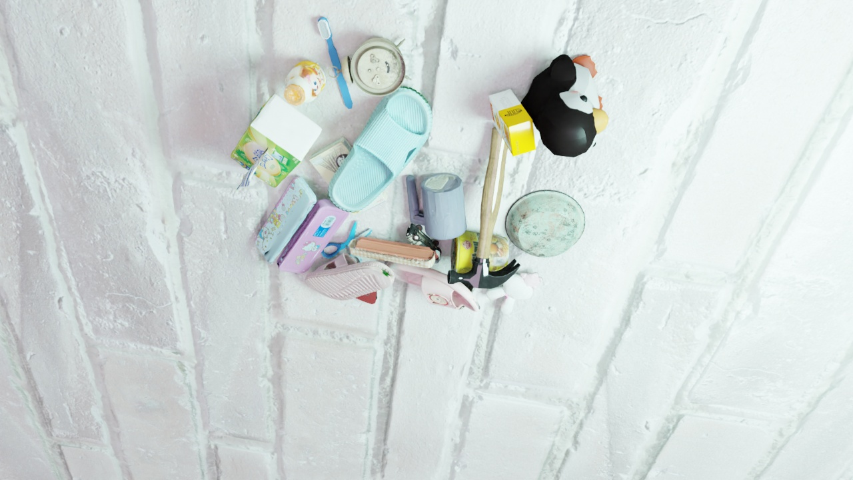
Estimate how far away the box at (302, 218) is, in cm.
127.0
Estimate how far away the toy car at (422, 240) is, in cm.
126.5
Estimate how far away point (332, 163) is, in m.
1.19
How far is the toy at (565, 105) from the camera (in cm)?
99.6
